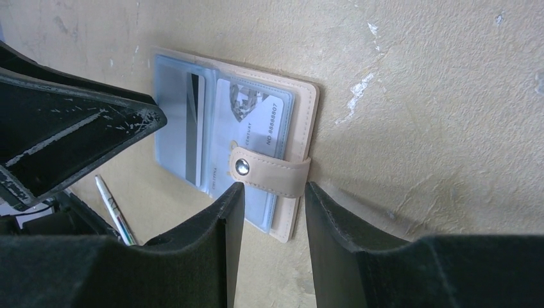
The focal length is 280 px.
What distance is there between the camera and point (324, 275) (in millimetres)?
89

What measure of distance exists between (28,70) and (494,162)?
10.54 inches

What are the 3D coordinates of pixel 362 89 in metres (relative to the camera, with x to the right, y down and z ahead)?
(0.041, -0.033, 0.134)

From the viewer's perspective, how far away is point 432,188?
125mm

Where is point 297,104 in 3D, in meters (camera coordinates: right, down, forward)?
(0.011, -0.030, 0.155)

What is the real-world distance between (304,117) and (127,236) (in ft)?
0.994

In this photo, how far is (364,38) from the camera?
0.128 m

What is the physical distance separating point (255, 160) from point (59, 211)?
0.449 metres

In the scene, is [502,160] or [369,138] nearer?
[502,160]

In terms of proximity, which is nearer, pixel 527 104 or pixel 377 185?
pixel 527 104

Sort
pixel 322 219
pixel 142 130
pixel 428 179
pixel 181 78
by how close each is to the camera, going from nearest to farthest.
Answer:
pixel 322 219 < pixel 428 179 < pixel 142 130 < pixel 181 78

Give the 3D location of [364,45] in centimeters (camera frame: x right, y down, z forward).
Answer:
(4.0, -5.2, 12.9)

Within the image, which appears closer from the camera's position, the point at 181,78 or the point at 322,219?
the point at 322,219

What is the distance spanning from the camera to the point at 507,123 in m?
0.104

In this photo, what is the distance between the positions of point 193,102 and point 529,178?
187 millimetres

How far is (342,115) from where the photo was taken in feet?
0.470

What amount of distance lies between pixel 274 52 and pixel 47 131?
129mm

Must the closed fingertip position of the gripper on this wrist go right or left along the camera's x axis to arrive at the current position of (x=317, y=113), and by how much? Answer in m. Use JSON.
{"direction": "right", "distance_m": 0.023}

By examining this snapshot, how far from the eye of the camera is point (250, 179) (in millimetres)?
164

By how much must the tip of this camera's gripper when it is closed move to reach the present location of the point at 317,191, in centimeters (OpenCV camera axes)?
(2.0, 0.0, -2.5)

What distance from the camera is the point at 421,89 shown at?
0.119 meters

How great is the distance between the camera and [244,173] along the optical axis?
16.7cm

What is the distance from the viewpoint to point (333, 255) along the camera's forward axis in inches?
2.94

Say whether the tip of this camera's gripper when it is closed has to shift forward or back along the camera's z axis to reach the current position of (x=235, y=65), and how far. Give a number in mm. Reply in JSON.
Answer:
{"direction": "forward", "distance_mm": 28}

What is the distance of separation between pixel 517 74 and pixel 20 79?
0.211m

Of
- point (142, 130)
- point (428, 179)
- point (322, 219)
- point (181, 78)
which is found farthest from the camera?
point (181, 78)

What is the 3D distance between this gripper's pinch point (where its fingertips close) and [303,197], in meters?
0.029
